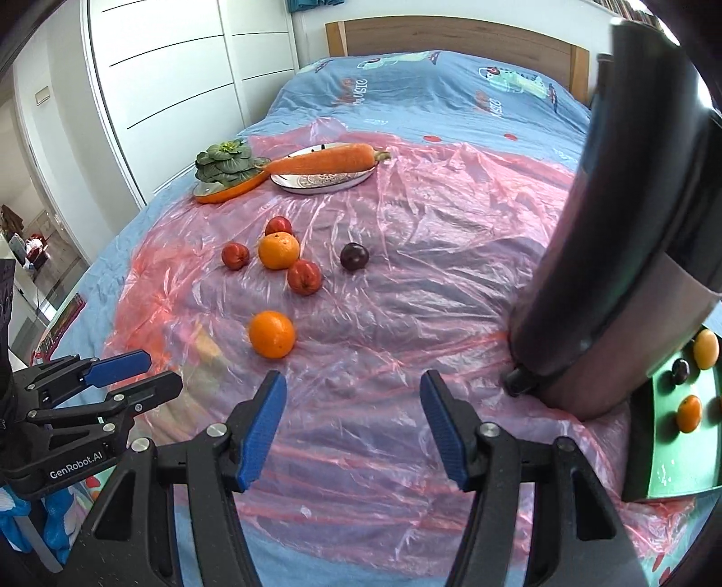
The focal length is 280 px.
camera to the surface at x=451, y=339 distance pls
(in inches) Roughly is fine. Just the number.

8

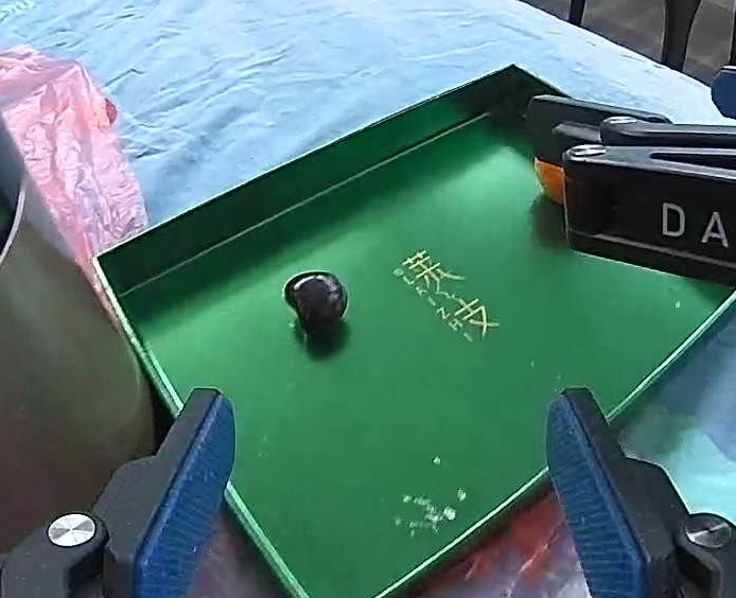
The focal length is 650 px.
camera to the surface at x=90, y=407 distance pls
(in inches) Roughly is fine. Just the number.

8

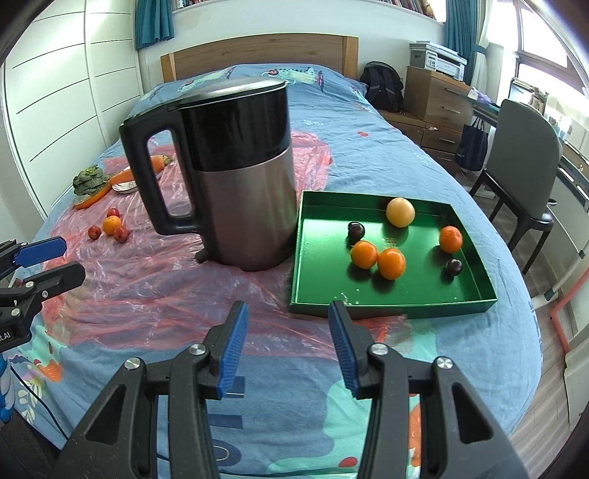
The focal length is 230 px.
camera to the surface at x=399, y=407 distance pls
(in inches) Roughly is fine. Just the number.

2

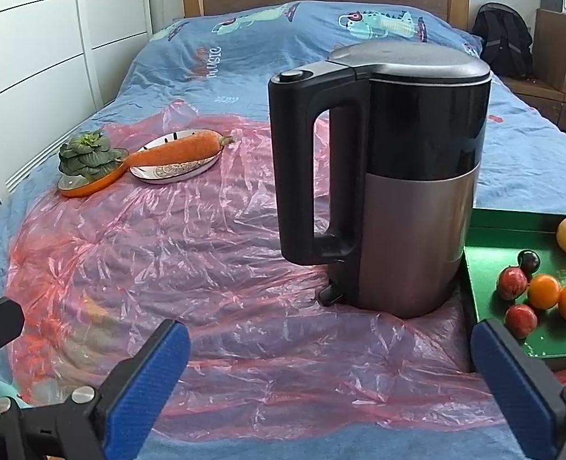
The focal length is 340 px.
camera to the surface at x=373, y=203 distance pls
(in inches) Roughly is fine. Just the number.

10

